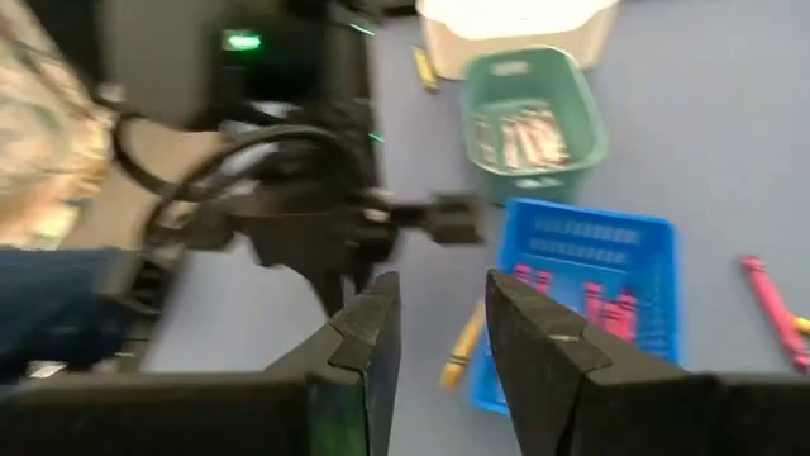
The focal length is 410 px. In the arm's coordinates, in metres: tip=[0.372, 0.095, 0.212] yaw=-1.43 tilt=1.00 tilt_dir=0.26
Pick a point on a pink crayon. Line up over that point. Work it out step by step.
Pink crayon: at (763, 286)
Going straight down, the gripper lands at: (473, 436)
Gap right in the image ≈ 0.216 m
Gap up in the image ≈ 0.089 m
Image right, in the arm's axes = (cos(yaw), sin(yaw)) = (cos(-1.43), sin(-1.43)) = (0.140, -0.990)
Image up, in the arm's axes = (-sin(yaw), cos(yaw)) = (0.990, 0.140)
Move = gap right × image right + gap up × image up = 0.216 × (0.140, -0.990) + 0.089 × (0.990, 0.140) = (0.118, -0.201) m
Target = tip + move = (0.372, 0.095) + (0.118, -0.201) = (0.490, -0.106) m
Length of the move = √(0.118² + (-0.201)²) = 0.233 m
Lined up to begin with (within 0.02 m)? 0.233 ≥ 0.02, so no
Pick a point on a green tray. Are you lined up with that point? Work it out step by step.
Green tray: at (529, 77)
Going straight down, the gripper lands at: (473, 436)
Gap right in the image ≈ 0.089 m
Gap up in the image ≈ 0.318 m
Image right, in the arm's axes = (cos(yaw), sin(yaw)) = (cos(-1.43), sin(-1.43)) = (0.140, -0.990)
Image up, in the arm's axes = (-sin(yaw), cos(yaw)) = (0.990, 0.140)
Move = gap right × image right + gap up × image up = 0.089 × (0.140, -0.990) + 0.318 × (0.990, 0.140) = (0.327, -0.044) m
Target = tip + move = (0.372, 0.095) + (0.327, -0.044) = (0.699, 0.051) m
Length of the move = √(0.327² + (-0.044)²) = 0.330 m
Lined up (within 0.02 m)? 0.330 ≥ 0.02, so no
